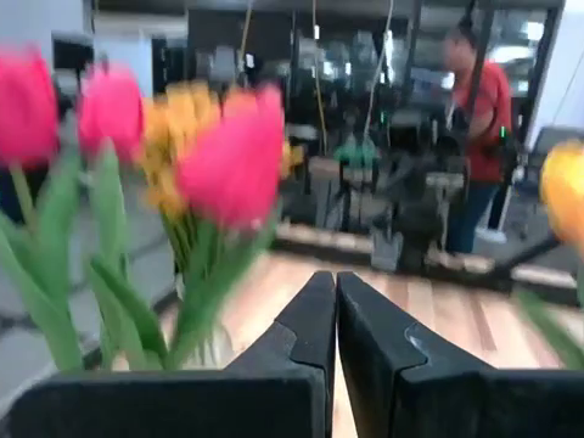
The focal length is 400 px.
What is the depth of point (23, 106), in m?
0.175
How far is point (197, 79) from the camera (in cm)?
482.6
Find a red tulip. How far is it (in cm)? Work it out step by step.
Pixel: (112, 101)
Edge pixels: (78, 113), (142, 113)
Size in pixels = 142 - 78 = 64 px
Actual size ≈ 3.2 cm
Depth = focal length × actual size / size in pixels = 400 × 3.2 / 64 = 20.0 cm
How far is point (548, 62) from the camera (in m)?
4.349
